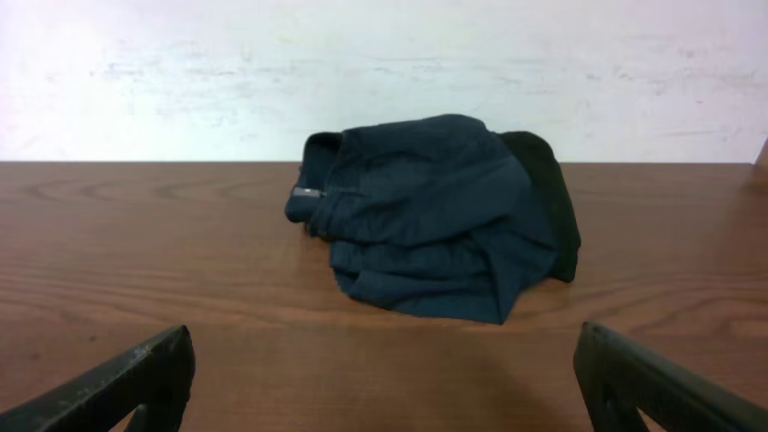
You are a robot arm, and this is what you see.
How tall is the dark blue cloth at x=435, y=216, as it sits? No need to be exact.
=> around 9 cm
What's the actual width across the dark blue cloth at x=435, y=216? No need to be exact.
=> around 26 cm
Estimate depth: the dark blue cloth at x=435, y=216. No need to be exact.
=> around 37 cm
